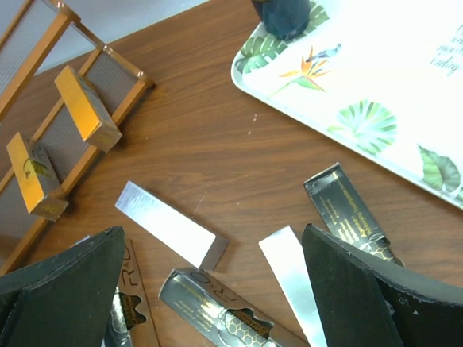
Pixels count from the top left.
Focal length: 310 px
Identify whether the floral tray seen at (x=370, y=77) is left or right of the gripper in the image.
Right.
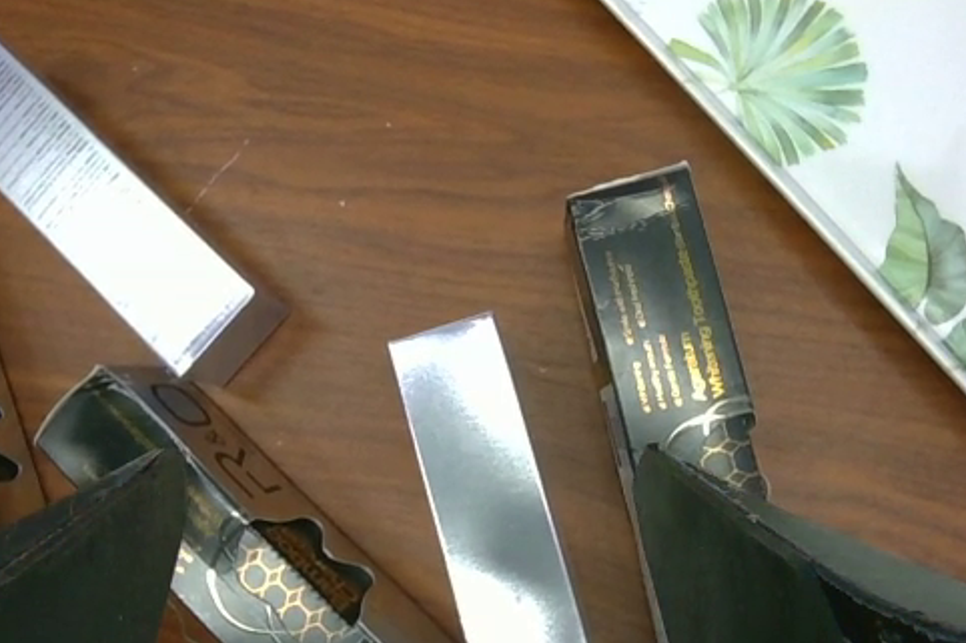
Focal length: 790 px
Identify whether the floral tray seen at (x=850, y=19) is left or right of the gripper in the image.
Right.
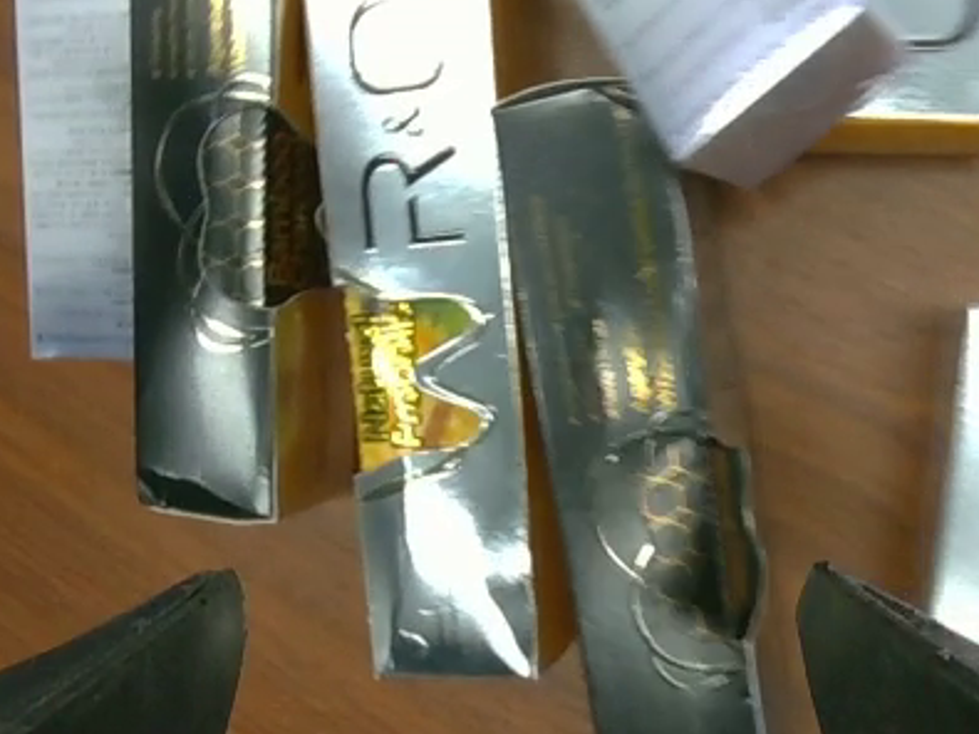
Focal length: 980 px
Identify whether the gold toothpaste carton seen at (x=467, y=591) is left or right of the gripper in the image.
Left.
